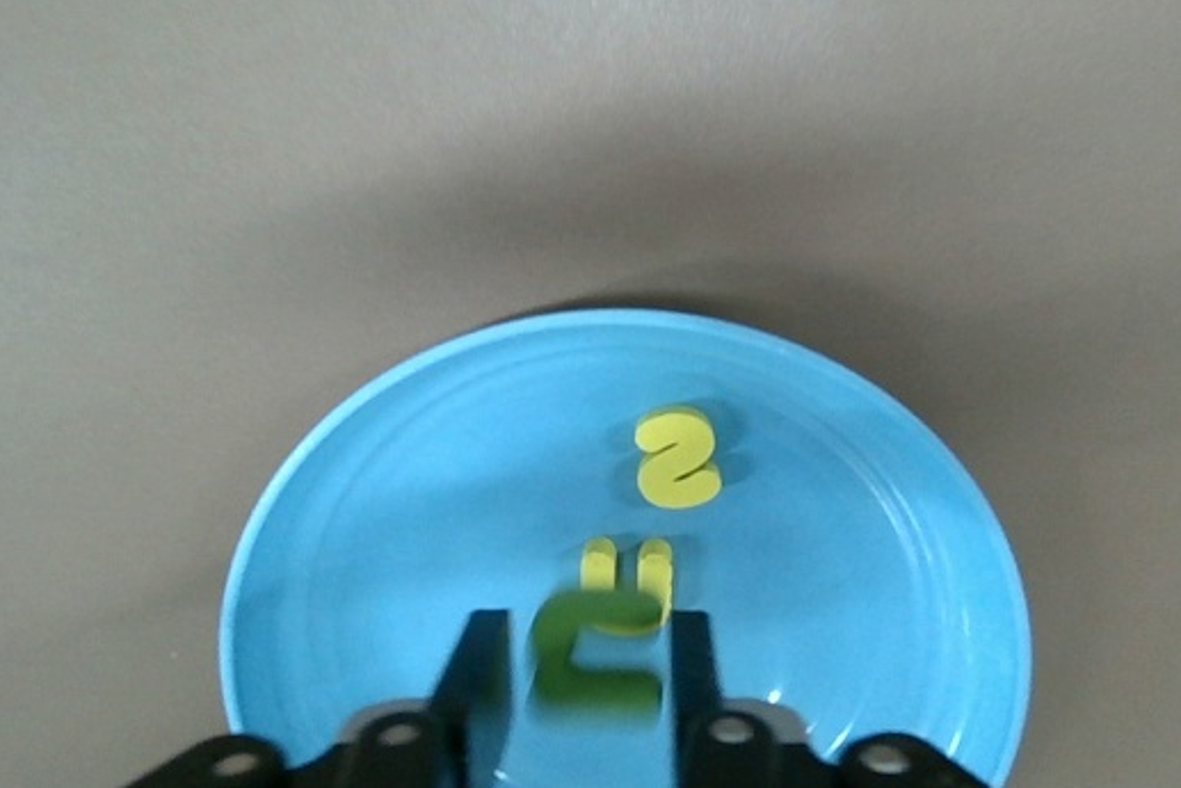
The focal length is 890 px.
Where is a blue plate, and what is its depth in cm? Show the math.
Location: (850, 567)
Edge pixels: (227, 587), (1019, 587)
Size in pixels = 1019 − 227 = 792 px
Real size ≈ 18.5 cm
Depth = focal length × real size / size in pixels = 890 × 18.5 / 792 = 20.8 cm
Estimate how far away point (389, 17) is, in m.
0.196
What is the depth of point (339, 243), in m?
0.209
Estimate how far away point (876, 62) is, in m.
0.198
